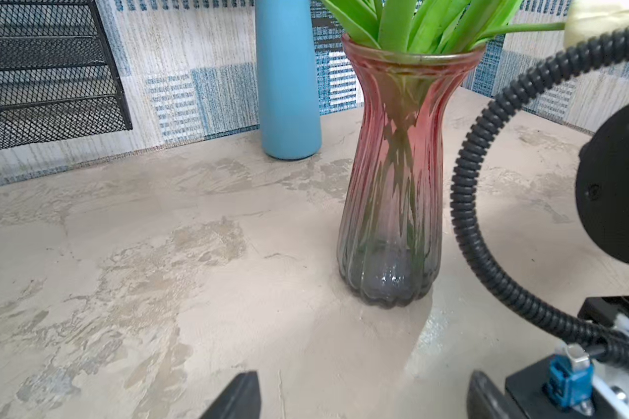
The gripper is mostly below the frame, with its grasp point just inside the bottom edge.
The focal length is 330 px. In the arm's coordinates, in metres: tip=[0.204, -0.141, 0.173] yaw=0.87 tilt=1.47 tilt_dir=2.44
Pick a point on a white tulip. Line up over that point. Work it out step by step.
White tulip: at (608, 5)
Going straight down, the gripper lands: below the picture
Error right in the picture ≈ 0.132 m
Error up in the picture ≈ 0.145 m
Picture right, in the arm's axes = (cos(yaw), sin(yaw)) = (cos(0.87), sin(0.87)) = (0.645, 0.764)
Picture up, in the arm's axes = (-sin(yaw), cos(yaw)) = (-0.764, 0.645)
Move = error right × picture right + error up × picture up = 0.132 × (0.645, 0.764) + 0.145 × (-0.764, 0.645) = (-0.026, 0.194) m
Target = tip + move = (0.204, -0.141) + (-0.026, 0.194) = (0.178, 0.053) m
Length of the move = √((-0.026)² + 0.194²) = 0.196 m
Lined up to begin with (within 0.02 m)? 0.196 ≥ 0.02, so no
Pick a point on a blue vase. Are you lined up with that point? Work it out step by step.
Blue vase: at (290, 131)
Going straight down, the gripper lands: below the picture
Error right in the picture ≈ -0.094 m
Error up in the picture ≈ 0.428 m
Picture right, in the arm's axes = (cos(yaw), sin(yaw)) = (cos(0.87), sin(0.87)) = (0.645, 0.764)
Picture up, in the arm's axes = (-sin(yaw), cos(yaw)) = (-0.764, 0.645)
Move = error right × picture right + error up × picture up = -0.094 × (0.645, 0.764) + 0.428 × (-0.764, 0.645) = (-0.388, 0.204) m
Target = tip + move = (0.204, -0.141) + (-0.388, 0.204) = (-0.184, 0.063) m
Length of the move = √((-0.388)² + 0.204²) = 0.438 m
Lined up (within 0.02 m)? 0.438 ≥ 0.02, so no
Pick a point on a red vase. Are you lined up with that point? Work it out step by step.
Red vase: at (390, 230)
Going straight down, the gripper lands: below the picture
Error right in the picture ≈ 0.029 m
Error up in the picture ≈ 0.164 m
Picture right, in the arm's axes = (cos(yaw), sin(yaw)) = (cos(0.87), sin(0.87)) = (0.645, 0.764)
Picture up, in the arm's axes = (-sin(yaw), cos(yaw)) = (-0.764, 0.645)
Move = error right × picture right + error up × picture up = 0.029 × (0.645, 0.764) + 0.164 × (-0.764, 0.645) = (-0.107, 0.128) m
Target = tip + move = (0.204, -0.141) + (-0.107, 0.128) = (0.097, -0.013) m
Length of the move = √((-0.107)² + 0.128²) = 0.167 m
Lined up (within 0.02 m)? 0.167 ≥ 0.02, so no
